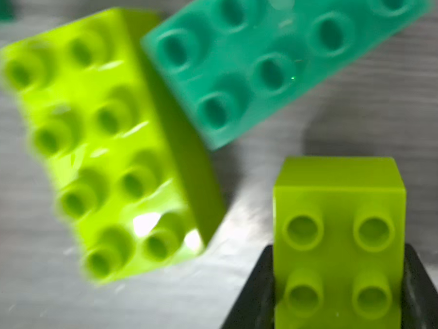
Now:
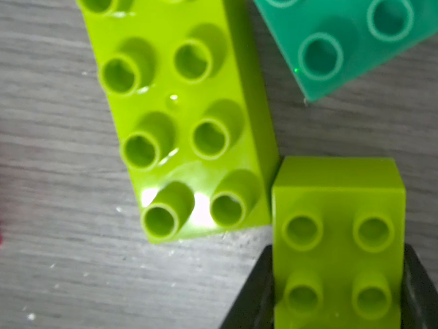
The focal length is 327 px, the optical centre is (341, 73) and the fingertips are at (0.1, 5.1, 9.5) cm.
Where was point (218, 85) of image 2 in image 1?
[138, 138]
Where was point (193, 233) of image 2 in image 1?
[132, 270]
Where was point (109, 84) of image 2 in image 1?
[39, 149]
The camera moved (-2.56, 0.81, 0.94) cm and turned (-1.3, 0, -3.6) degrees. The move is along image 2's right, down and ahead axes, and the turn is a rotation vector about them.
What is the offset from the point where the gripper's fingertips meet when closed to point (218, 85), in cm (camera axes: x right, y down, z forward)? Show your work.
In image 1: (138, 138)
Lens distortion: small
With the camera's turn undone = (138, 138) rotated by (1.3, 0, 3.6) degrees = (135, 118)
Parallax in x = 135 − 218 = -83 px
Pixels from centre = 135 − 341 = -206 px
Depth = (focal length × move right − pixels from centre × move ahead) / parallax = (327 × (-2.56) − (-206) × 0.94) / (-83) = (-837.12 − (-193.64)) / (-83) = -643.48 / (-83) = 7.8 cm
Right of the camera = (x − centre x) × depth / focal length = (218 − 341) × 7.8 / 327 = -2.9 cm
Down from the camera = (y − centre y) × depth / focal length = (85 − 73) × 7.8 / 327 = 0.3 cm
From the fingertips = (right, down, depth) − fingertips = (-2.9, 0.3, 7.8) − (0.1, 5.1, 9.5) = (-3.0, -4.8, -1.7) cm
Between the fingers? no
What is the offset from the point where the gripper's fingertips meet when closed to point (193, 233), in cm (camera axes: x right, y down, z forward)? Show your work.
In image 1: (132, 270)
Lens distortion: small
With the camera's turn undone = (132, 270) rotated by (1.3, 0, 3.6) degrees = (123, 247)
Parallax in x = 123 − 193 = -70 px
Pixels from centre = 123 − 341 = -218 px
Depth = (focal length × move right − pixels from centre × move ahead) / parallax = (327 × (-2.56) − (-218) × 0.94) / (-70) = (-837.12 − (-204.92)) / (-70) = -632.2 / (-70) = 9.0 cm
Right of the camera ≈ -4.1 cm
Down from the camera ≈ 4.1 cm
From the fingertips = (right, down, depth) − fingertips = (-4.1, 4.1, 9.0) − (0.1, 5.1, 9.5) = (-4.2, -1.0, -0.5) cm
Between the fingers? maybe
